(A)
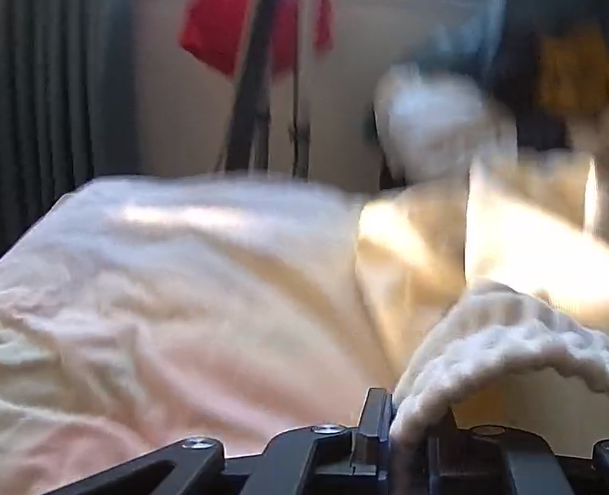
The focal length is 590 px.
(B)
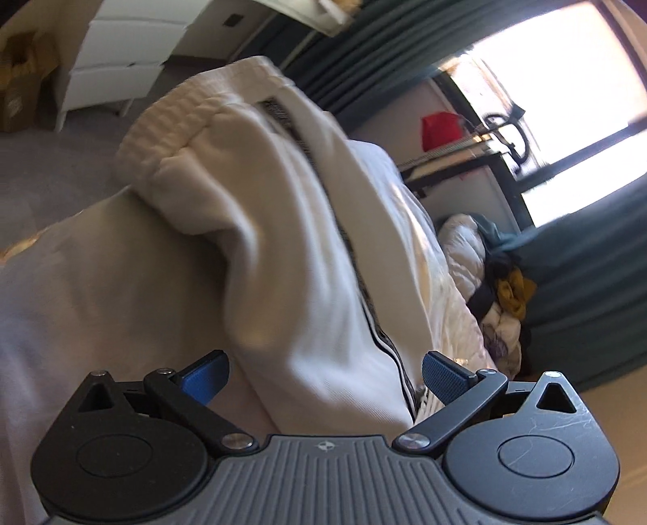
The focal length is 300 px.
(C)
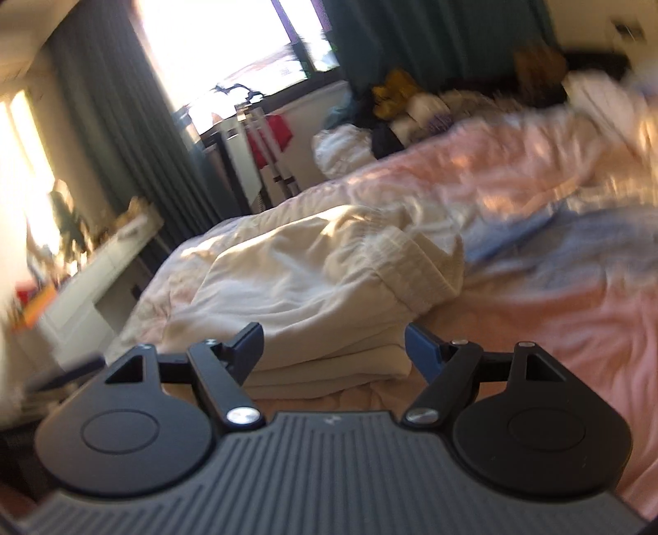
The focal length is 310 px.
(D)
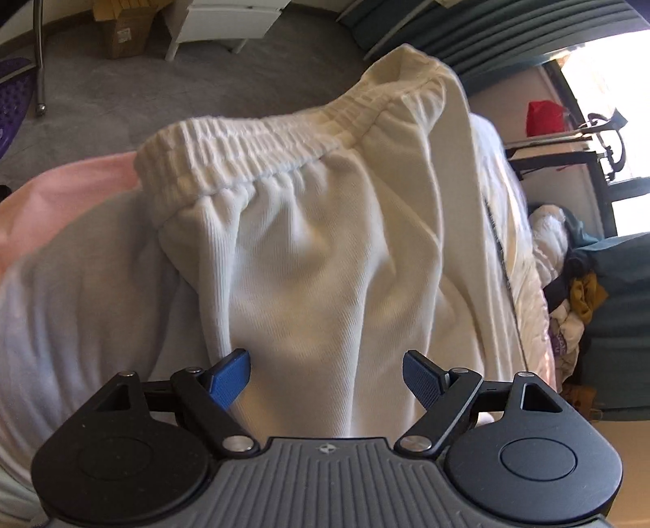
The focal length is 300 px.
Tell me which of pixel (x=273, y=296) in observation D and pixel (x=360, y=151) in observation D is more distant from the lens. Pixel (x=360, y=151) in observation D
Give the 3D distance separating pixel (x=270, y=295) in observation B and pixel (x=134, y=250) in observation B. 9.4 cm
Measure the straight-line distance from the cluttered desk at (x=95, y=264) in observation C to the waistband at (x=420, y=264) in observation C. 158.8 cm
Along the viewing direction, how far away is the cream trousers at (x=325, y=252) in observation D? 17.4 cm
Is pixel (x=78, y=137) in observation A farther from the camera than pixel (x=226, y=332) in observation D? Yep
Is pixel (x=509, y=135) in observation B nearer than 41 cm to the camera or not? Nope
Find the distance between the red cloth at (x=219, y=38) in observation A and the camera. 132.1 cm
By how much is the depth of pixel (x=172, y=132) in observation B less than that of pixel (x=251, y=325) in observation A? 24.9 cm
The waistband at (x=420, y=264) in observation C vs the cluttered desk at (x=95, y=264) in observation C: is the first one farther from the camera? Nope
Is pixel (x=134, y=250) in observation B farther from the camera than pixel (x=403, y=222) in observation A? Nope
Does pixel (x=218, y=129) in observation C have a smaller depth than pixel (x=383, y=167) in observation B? Nope
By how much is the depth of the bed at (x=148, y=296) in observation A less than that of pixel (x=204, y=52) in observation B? 86.1 cm
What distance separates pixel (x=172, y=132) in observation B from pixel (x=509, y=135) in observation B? 134.0 cm
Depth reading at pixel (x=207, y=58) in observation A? 134.8 cm
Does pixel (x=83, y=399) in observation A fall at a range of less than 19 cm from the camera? Nope
